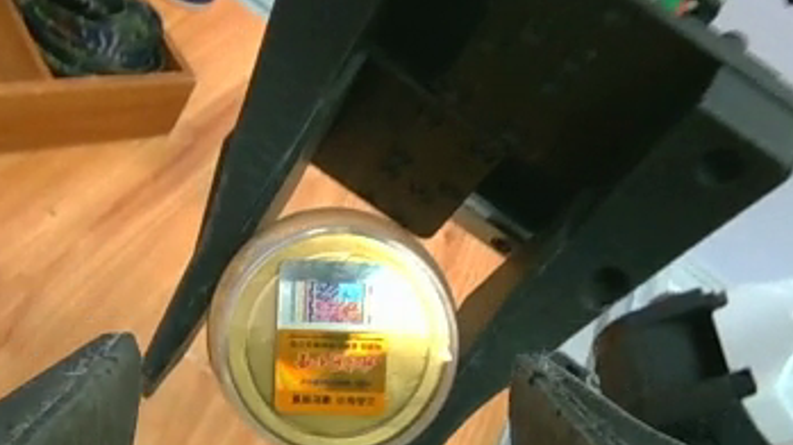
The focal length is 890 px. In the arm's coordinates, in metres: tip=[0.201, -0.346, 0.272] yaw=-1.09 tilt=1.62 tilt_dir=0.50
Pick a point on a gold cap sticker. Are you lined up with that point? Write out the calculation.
Gold cap sticker: pixel (335, 341)
Spot straight below the gripper: (320, 366)
Error right in the image ≈ -0.001 m
Error up in the image ≈ 0.000 m
Image right, in the arm's axes = (cos(yaw), sin(yaw)) = (cos(-1.09), sin(-1.09)) = (0.462, -0.887)
Image up, in the arm's axes = (-sin(yaw), cos(yaw)) = (0.887, 0.462)
Move = error right × image right + error up × image up = -0.001 × (0.462, -0.887) + 0.000 × (0.887, 0.462) = (0.000, 0.001) m
Target = tip + move = (0.201, -0.346) + (0.000, 0.001) = (0.201, -0.345) m
Distance to move = √(0.000² + 0.001²) = 0.001 m
Lined up (within 0.02 m)? 0.001 < 0.02, so yes
